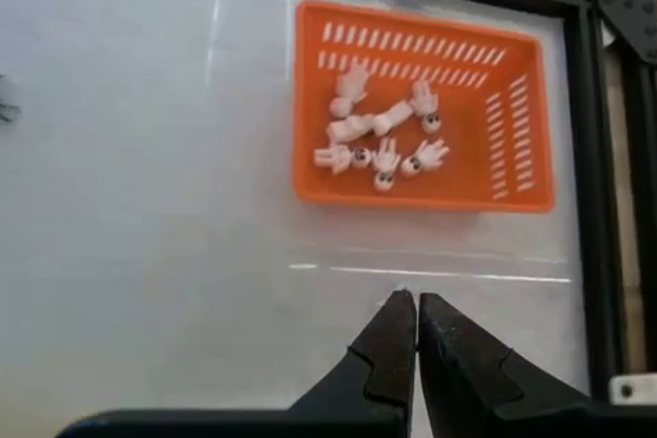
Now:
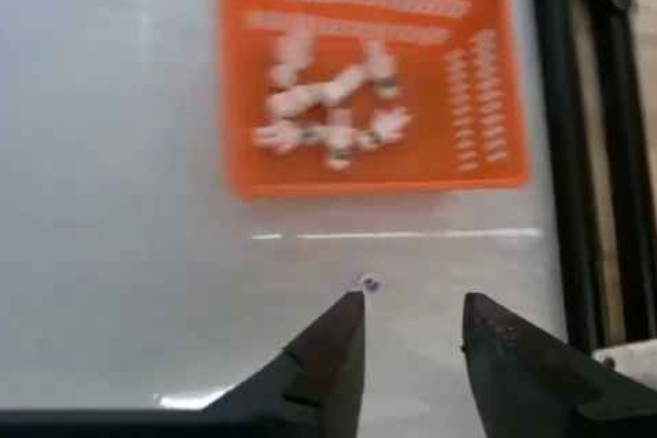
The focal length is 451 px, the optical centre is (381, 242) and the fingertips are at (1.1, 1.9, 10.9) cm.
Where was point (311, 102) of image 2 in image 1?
[364, 130]
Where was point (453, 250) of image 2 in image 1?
[482, 270]
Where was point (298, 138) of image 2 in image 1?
[351, 160]
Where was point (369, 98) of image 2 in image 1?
[414, 130]
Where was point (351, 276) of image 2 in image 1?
[387, 286]
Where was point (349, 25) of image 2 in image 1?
[398, 67]
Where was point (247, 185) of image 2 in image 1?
[307, 191]
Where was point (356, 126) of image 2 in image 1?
[401, 153]
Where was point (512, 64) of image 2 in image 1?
[543, 107]
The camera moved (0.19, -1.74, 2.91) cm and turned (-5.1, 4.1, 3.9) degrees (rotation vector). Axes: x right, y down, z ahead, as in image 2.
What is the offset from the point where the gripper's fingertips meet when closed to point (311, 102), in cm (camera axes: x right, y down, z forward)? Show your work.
Match in image 1: (364, 130)
Lens distortion: small
With the camera's turn undone = (364, 130) rotated by (5.1, -4.1, -3.9) degrees = (321, 88)
Shift in y = 88 - 102 = -14 px
Pixels from centre = 88 - 242 = -154 px
Depth = (focal length * move down - pixels from centre * move ahead) / shift = (451 * (-1.74) - (-154) * 2.91) / (-14) = (-784.74 - (-448.14)) / (-14) = -336.6 / (-14) = 24.0 cm
Right of the camera = (x - centre x) * depth / focal length = (311 - 381) * 24.0 / 451 = -3.7 cm
Down from the camera = (y - centre y) * depth / focal length = (102 - 242) * 24.0 / 451 = -7.5 cm
Offset = (right, down, depth) - fingertips = (-3.7, -7.5, 24.0) - (1.1, 1.9, 10.9) = (-4.8, -9.4, 13.1) cm
If I closed now, would that point be between the fingertips? no
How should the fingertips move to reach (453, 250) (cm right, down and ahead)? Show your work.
Match in image 1: (482, 270)
Lens distortion: small
With the camera's turn undone = (482, 270) rotated by (5.1, -4.1, -3.9) degrees = (449, 224)
Shift in y = 224 - 250 = -26 px
Pixels from centre = 224 - 242 = -18 px
Depth = (focal length * move down - pixels from centre * move ahead) / shift = (451 * (-1.74) - (-18) * 2.91) / (-26) = (-784.74 - (-52.38)) / (-26) = -732.36 / (-26) = 28.2 cm
Right of the camera = (x - centre x) * depth / focal length = (453 - 381) * 28.2 / 451 = 4.5 cm
Down from the camera = (y - centre y) * depth / focal length = (250 - 242) * 28.2 / 451 = 0.5 cm
Offset = (right, down, depth) - fingertips = (4.5, 0.5, 28.2) - (1.1, 1.9, 10.9) = (3.4, -1.4, 17.3) cm
If I closed now, would that point be between the fingertips? no
